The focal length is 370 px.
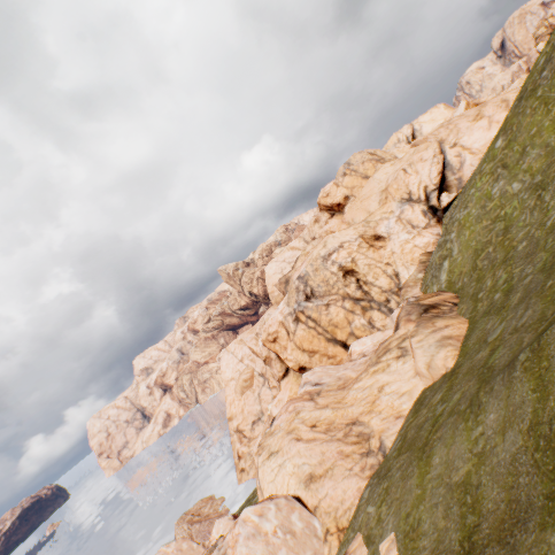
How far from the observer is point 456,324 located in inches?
958

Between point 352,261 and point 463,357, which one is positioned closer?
point 463,357

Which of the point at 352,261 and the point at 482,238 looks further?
the point at 352,261

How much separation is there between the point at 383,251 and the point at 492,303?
25.3 m

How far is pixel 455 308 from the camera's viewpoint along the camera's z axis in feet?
92.0

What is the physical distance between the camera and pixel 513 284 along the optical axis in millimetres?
21118

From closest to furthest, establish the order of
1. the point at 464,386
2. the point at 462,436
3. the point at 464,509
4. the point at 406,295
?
the point at 464,509, the point at 462,436, the point at 464,386, the point at 406,295

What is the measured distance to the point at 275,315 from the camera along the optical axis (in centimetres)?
5358

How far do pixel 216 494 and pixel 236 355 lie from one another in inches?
979

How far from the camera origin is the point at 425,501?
13.4 m

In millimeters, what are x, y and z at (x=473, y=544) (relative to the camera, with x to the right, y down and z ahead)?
(5067, 6839, 9661)

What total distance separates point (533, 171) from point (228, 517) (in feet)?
151

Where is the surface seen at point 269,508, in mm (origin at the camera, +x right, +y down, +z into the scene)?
(-404, 12227, 19886)

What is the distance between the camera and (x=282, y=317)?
174 feet

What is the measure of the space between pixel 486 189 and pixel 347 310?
20.5 meters

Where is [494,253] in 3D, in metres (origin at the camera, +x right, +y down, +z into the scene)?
(16.19, -1.85, 27.32)

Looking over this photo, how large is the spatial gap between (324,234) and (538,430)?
54.9 meters

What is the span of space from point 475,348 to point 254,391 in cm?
5751

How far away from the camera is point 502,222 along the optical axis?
28.4 metres

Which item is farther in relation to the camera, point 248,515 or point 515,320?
point 248,515

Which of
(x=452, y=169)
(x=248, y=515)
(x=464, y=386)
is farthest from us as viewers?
(x=452, y=169)

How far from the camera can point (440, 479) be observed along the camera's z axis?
520 inches

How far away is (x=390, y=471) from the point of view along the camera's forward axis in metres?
17.8
